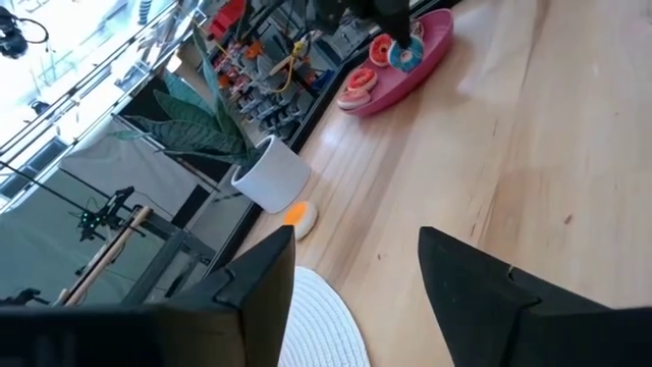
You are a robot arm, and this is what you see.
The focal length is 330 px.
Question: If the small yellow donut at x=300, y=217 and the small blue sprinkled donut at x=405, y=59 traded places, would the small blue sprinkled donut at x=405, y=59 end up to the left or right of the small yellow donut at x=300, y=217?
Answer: Left

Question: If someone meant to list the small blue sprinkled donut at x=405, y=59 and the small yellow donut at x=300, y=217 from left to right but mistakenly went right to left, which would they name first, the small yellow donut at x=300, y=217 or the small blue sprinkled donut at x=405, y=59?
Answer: The small blue sprinkled donut

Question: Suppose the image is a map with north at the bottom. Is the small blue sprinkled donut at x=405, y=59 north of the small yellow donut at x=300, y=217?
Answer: No

